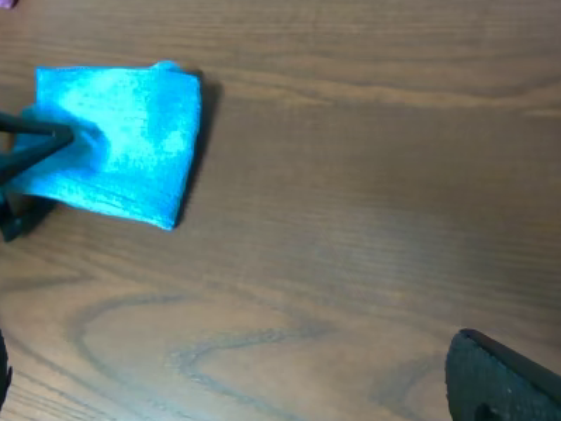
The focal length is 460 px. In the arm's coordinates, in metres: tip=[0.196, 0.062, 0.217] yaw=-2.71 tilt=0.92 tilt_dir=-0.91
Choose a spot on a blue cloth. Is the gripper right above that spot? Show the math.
Blue cloth: at (130, 107)
Spot straight below the gripper: (323, 403)
Offset right in the image ≈ -0.137 m
Offset up in the image ≈ 0.226 m
Image right, in the arm's axes = (cos(yaw), sin(yaw)) = (cos(-2.71), sin(-2.71)) = (-0.908, -0.418)
Image up, in the arm's axes = (-sin(yaw), cos(yaw)) = (0.418, -0.908)
Move = offset right * image right + offset up * image up = -0.137 * (-0.908, -0.418) + 0.226 * (0.418, -0.908) = (0.219, -0.148) m
New position = tip + move = (0.196, 0.062) + (0.219, -0.148) = (0.415, -0.086) m
Length of the move = sqrt(0.219^2 + (-0.148)^2) = 0.264 m
Lined up (within 0.02 m)? 0.264 >= 0.02, so no
